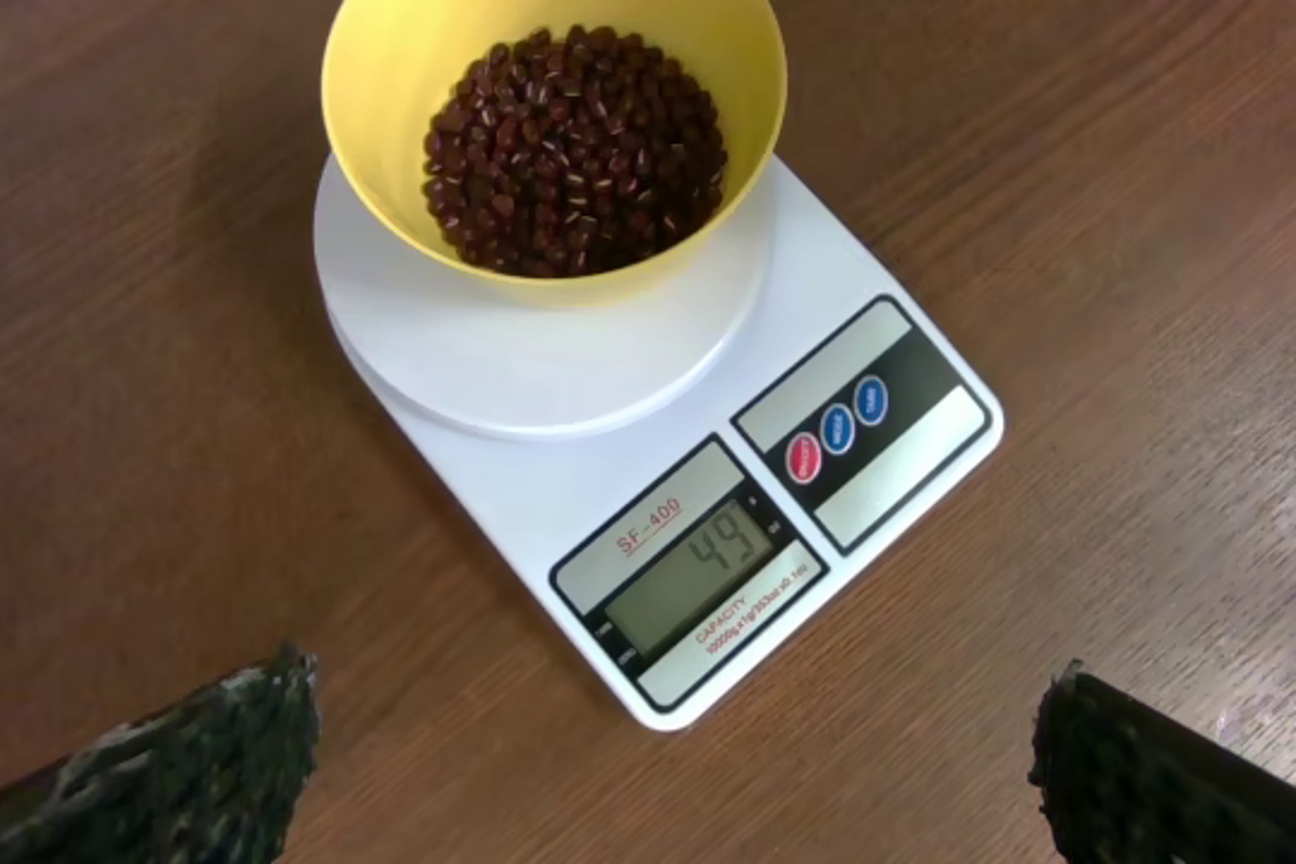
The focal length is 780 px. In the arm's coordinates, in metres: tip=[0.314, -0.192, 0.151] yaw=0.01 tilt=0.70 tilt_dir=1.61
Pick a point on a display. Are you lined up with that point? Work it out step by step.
Display: pixel (675, 591)
Where the gripper would land if lowered straight down: (694, 663)
Gap right in the picture ≈ -0.007 m
Gap up in the picture ≈ 0.021 m
Picture right, in the arm's axes = (cos(yaw), sin(yaw)) = (cos(0.01), sin(0.01)) = (1.000, 0.010)
Picture up, in the arm's axes = (-sin(yaw), cos(yaw)) = (-0.010, 1.000)
Move = gap right · picture right + gap up · picture up = -0.007 · (1.000, 0.010) + 0.021 · (-0.010, 1.000) = (-0.007, 0.021) m
New position = tip + move = (0.314, -0.192) + (-0.007, 0.021) = (0.307, -0.171) m
Length of the move = √((-0.007)² + 0.021²) = 0.022 m
Lined up (within 0.02 m)? 0.022 ≥ 0.02, so no
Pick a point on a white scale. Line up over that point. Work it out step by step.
White scale: pixel (697, 440)
Where the gripper would land if lowered straight down: (694, 663)
Gap right in the picture ≈ 0.000 m
Gap up in the picture ≈ 0.066 m
Picture right, in the arm's axes = (cos(yaw), sin(yaw)) = (cos(0.01), sin(0.01)) = (1.000, 0.010)
Picture up, in the arm's axes = (-sin(yaw), cos(yaw)) = (-0.010, 1.000)
Move = gap right · picture right + gap up · picture up = 0.000 · (1.000, 0.010) + 0.066 · (-0.010, 1.000) = (-0.001, 0.066) m
New position = tip + move = (0.314, -0.192) + (-0.001, 0.066) = (0.313, -0.126) m
Length of the move = √((-0.001)² + 0.066²) = 0.066 m
Lined up already (within 0.02 m)? 0.066 ≥ 0.02, so no
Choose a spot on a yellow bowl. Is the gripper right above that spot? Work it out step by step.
Yellow bowl: pixel (404, 46)
Where the gripper would land if lowered straight down: (694, 663)
Gap right in the picture ≈ -0.084 m
Gap up in the picture ≈ 0.168 m
Picture right, in the arm's axes = (cos(yaw), sin(yaw)) = (cos(0.01), sin(0.01)) = (1.000, 0.010)
Picture up, in the arm's axes = (-sin(yaw), cos(yaw)) = (-0.010, 1.000)
Move = gap right · picture right + gap up · picture up = -0.084 · (1.000, 0.010) + 0.168 · (-0.010, 1.000) = (-0.086, 0.167) m
New position = tip + move = (0.314, -0.192) + (-0.086, 0.167) = (0.228, -0.025) m
Length of the move = √((-0.086)² + 0.167²) = 0.188 m
Lined up (within 0.02 m)? 0.188 ≥ 0.02, so no
